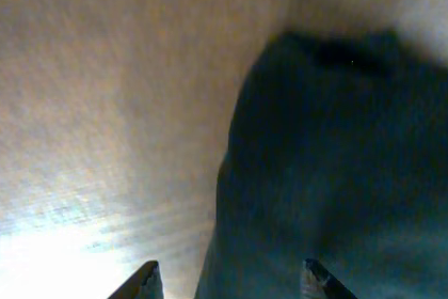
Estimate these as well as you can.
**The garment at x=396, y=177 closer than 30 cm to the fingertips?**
Yes

